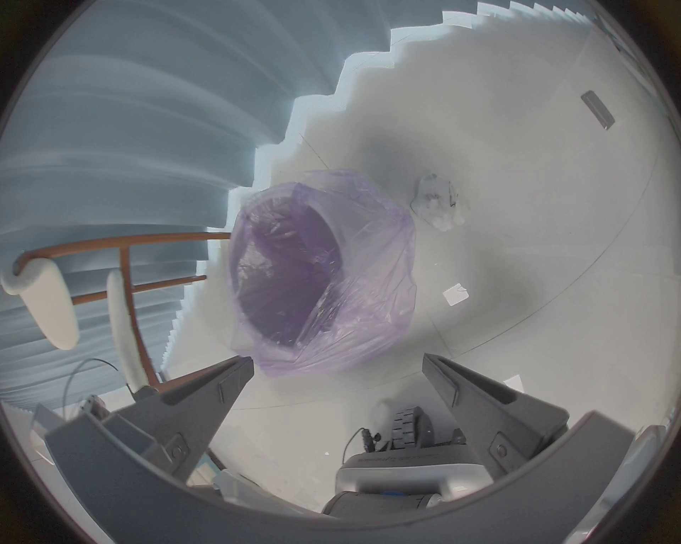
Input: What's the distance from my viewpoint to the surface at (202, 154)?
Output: 34.2 centimeters.
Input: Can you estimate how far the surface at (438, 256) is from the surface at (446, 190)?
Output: 13.9 centimeters.
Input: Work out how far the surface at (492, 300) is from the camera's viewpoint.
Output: 30.7 centimeters.
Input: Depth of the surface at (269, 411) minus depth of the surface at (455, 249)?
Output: 34.7 centimeters.
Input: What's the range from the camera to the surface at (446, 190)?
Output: 25.9 centimeters.
